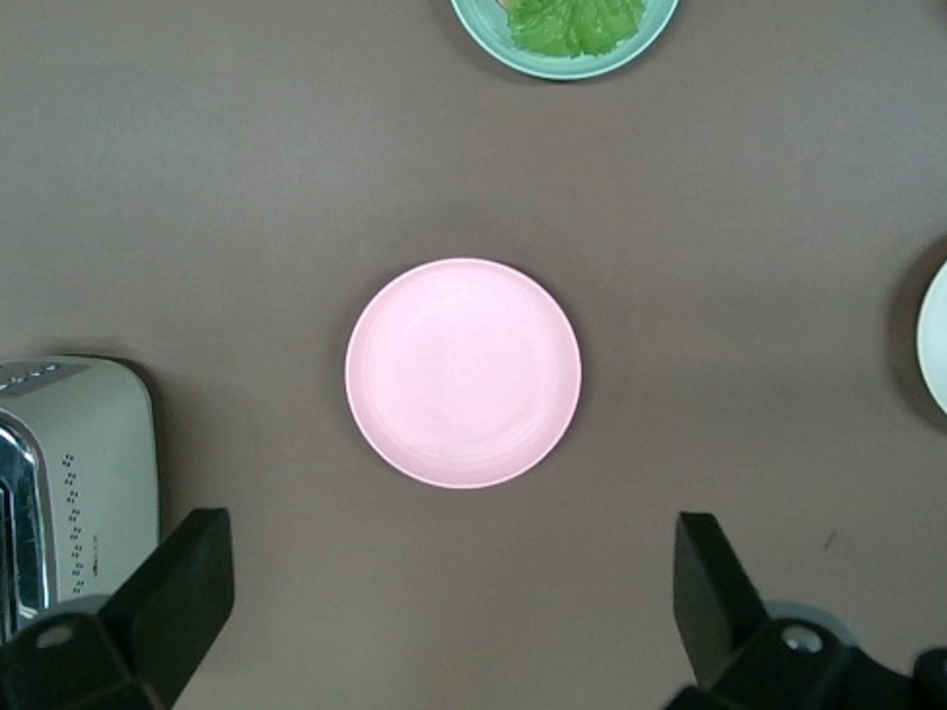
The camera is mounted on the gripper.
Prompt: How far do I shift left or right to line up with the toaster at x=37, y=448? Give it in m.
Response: 0.296 m to the left.

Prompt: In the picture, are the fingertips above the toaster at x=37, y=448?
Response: No.

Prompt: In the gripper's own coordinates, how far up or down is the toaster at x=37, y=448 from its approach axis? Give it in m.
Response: 0.082 m down.

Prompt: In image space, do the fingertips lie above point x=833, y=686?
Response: Yes.

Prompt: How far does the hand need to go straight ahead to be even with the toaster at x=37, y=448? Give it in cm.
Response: 32.3 cm.

